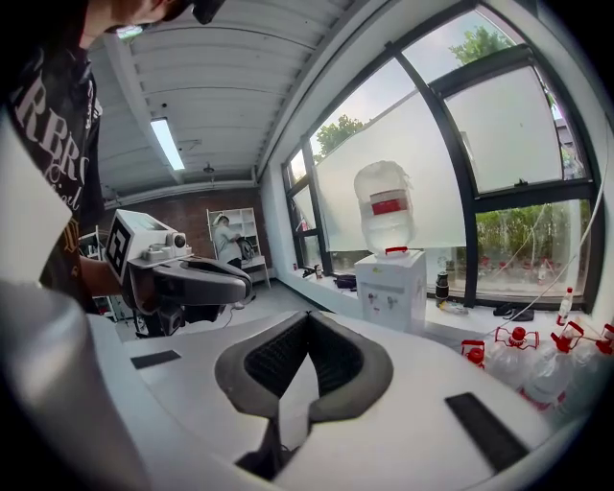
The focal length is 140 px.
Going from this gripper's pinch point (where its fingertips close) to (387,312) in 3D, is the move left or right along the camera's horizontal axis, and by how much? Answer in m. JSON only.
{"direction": "right", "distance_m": 0.418}

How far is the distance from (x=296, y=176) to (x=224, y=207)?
1.905 m

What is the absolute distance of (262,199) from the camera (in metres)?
3.487

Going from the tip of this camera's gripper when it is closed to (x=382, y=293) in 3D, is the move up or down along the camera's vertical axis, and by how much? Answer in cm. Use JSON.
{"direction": "down", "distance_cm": 20.6}

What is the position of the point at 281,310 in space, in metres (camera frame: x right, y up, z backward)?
(-0.396, -1.016, -2.042)

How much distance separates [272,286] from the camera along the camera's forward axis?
10.423 ft

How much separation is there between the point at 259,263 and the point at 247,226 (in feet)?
3.059

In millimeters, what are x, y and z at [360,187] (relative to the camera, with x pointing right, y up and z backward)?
(275, 291, -716)

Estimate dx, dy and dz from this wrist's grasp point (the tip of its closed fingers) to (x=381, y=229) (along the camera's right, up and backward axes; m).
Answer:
(0.364, 0.116, -0.556)

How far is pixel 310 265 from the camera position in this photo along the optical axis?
8.847 feet

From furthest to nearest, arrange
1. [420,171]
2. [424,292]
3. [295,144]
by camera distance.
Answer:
1. [295,144]
2. [420,171]
3. [424,292]

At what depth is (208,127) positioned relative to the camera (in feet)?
5.142

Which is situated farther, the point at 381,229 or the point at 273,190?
the point at 273,190

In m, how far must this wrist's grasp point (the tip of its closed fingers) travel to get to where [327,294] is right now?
1.699

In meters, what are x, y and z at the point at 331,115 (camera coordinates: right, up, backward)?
(0.311, 1.687, -1.554)

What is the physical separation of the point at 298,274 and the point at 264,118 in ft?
8.544

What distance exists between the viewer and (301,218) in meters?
2.685

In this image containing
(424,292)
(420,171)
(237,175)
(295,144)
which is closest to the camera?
(424,292)

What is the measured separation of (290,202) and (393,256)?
2.464 meters

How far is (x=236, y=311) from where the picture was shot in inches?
84.05

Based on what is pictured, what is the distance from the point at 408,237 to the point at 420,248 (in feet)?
1.981

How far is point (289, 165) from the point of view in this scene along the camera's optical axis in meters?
2.732

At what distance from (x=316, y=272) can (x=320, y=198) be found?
1.081 metres

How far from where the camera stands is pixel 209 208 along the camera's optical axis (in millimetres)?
2975

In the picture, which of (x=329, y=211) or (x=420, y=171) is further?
(x=329, y=211)

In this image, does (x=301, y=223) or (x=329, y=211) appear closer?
(x=329, y=211)

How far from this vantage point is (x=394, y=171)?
60.5cm
